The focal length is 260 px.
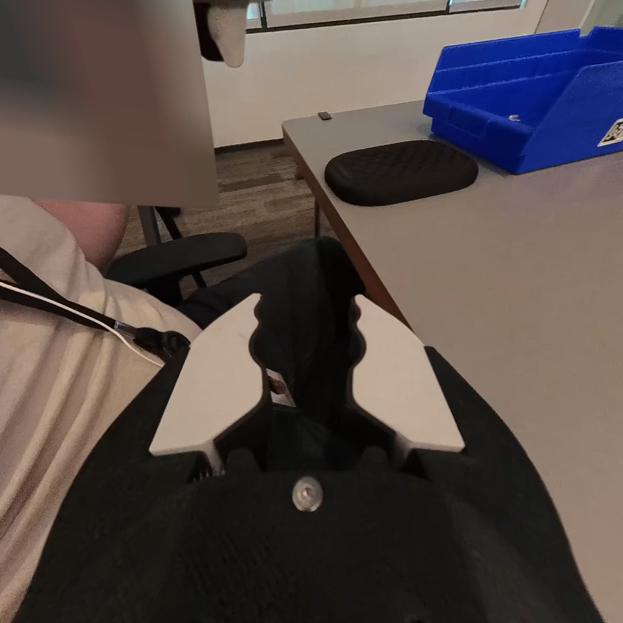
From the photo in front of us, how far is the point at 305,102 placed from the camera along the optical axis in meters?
2.312

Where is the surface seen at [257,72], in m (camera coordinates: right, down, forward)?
(-0.434, -1.917, 2.100)

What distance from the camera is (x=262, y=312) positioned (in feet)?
0.406

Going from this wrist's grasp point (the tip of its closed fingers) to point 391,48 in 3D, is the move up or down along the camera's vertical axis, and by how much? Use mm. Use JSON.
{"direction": "up", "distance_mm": 2207}

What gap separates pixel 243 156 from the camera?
2387mm

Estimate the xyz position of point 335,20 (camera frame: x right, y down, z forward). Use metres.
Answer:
(0.188, -2.295, 2.060)

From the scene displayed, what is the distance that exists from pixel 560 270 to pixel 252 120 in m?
2.768

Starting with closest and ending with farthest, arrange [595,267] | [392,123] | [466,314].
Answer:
[466,314]
[595,267]
[392,123]

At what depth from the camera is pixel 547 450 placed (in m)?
0.138

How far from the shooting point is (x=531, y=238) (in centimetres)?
25.0

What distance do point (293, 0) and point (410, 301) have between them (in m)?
2.875

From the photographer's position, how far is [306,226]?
158.7 cm

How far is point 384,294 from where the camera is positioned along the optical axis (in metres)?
0.223

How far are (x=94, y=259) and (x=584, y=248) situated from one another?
47.7 centimetres

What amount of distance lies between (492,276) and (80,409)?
31.2 centimetres

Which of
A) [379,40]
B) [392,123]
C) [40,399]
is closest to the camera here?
[40,399]

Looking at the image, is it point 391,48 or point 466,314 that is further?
point 391,48

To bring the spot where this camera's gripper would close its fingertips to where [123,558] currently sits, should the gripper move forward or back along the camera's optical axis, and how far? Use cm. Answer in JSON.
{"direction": "back", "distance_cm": 10.3}

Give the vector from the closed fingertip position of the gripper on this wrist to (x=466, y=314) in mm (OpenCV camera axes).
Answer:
(119, 8, 52)

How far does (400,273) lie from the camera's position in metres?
0.229

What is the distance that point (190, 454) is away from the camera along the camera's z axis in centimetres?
6.1

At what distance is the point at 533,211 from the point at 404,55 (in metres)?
2.946

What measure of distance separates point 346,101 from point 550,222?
110.16 inches

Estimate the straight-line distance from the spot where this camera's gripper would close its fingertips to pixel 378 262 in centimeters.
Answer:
12.0

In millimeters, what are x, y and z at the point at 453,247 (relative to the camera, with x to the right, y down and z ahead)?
(135, -61, 248)

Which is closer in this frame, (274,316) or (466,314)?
(466,314)
